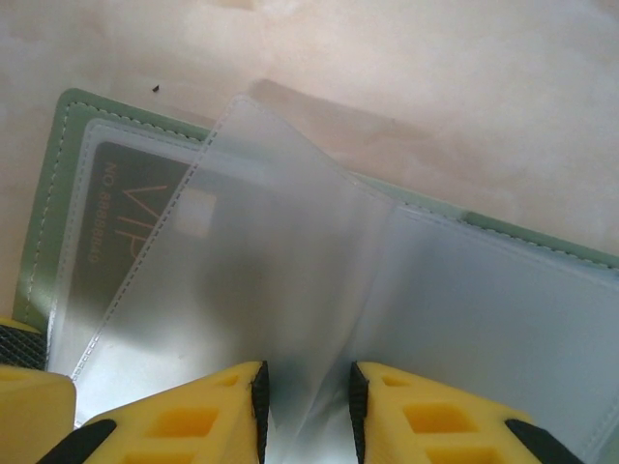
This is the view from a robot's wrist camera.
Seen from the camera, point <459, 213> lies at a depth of 0.087 m.
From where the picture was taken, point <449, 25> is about 0.084 m away.
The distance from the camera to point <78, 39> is 0.095 m.
